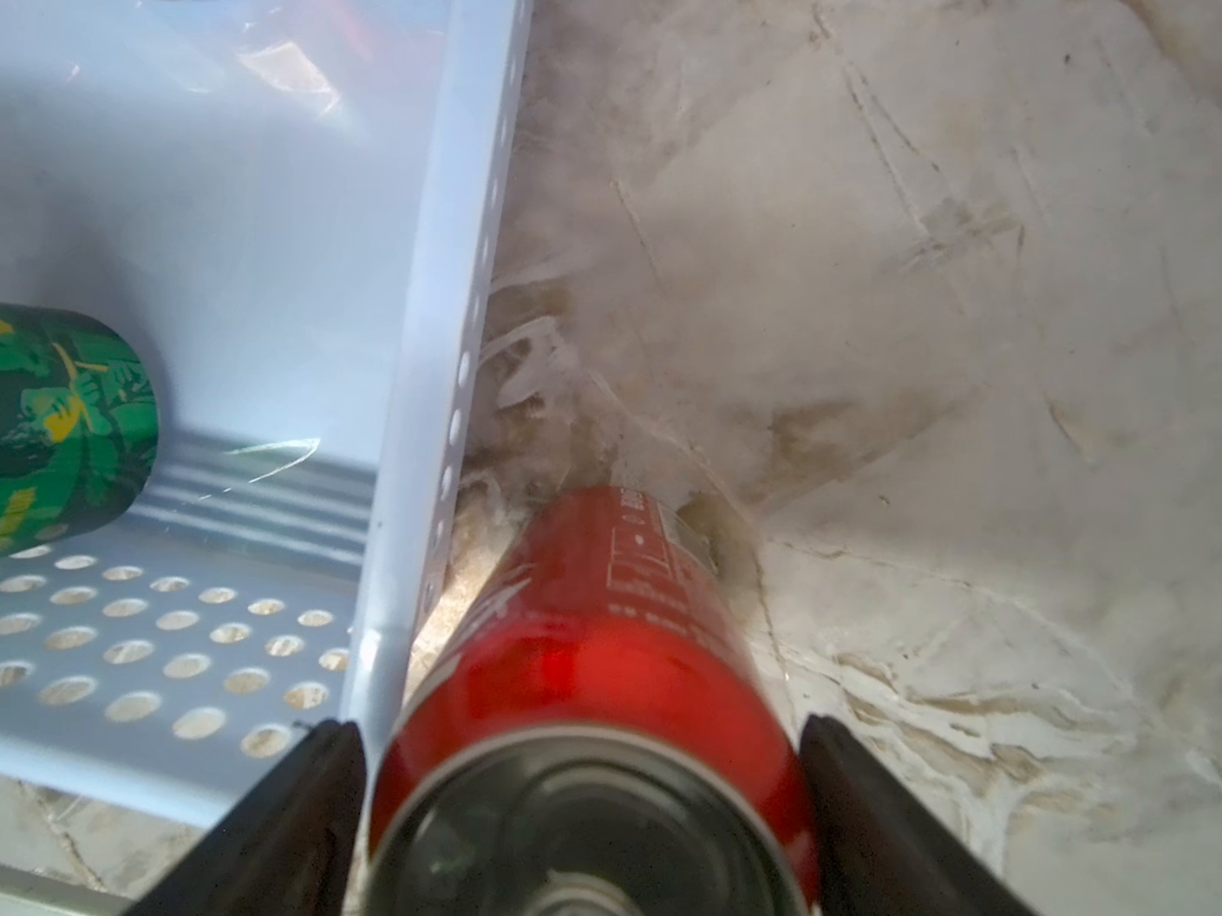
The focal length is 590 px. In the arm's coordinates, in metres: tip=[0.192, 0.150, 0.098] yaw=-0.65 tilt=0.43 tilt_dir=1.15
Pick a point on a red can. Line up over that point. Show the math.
Red can: at (590, 793)
Where the gripper would land: (584, 749)
Offset right in the image ~ 0.003 m
Offset up in the image ~ 0.009 m, ignoring height (the point only appears below the landing spot because of the viewpoint)
Image right, in the arm's axes = (cos(yaw), sin(yaw)) = (cos(-0.65), sin(-0.65)) = (0.796, -0.605)
Image up, in the arm's axes = (-sin(yaw), cos(yaw)) = (0.605, 0.796)
Move = offset right * image right + offset up * image up = 0.003 * (0.796, -0.605) + 0.009 * (0.605, 0.796) = (0.008, 0.005) m
Goal = tip + move = (0.192, 0.150) + (0.008, 0.005) = (0.200, 0.155) m
Distance to move = sqrt(0.008**2 + 0.005**2) = 0.009 m
Lined up before moving (within 0.02 m)? 0.009 < 0.02, so yes
